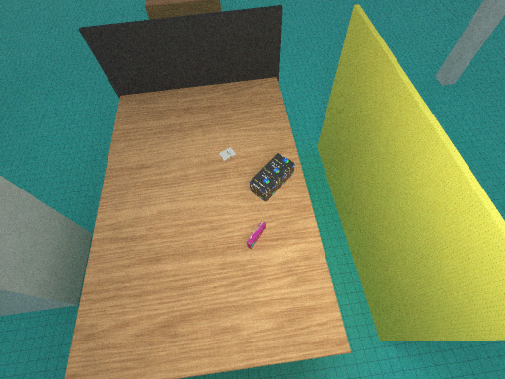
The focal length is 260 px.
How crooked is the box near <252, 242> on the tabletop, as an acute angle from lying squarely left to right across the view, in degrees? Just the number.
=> 55
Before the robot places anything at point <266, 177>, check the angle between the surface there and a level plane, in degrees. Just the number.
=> 0
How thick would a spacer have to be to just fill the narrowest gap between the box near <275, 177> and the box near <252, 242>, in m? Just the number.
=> 0.088
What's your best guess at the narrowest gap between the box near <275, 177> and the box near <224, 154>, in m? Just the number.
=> 0.153
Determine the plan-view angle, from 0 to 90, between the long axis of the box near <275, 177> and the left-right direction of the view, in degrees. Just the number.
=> 49
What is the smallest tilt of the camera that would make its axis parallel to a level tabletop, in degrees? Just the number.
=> 59
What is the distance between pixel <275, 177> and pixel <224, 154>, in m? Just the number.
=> 0.250
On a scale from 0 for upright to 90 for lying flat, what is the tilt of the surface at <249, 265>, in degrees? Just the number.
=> 90
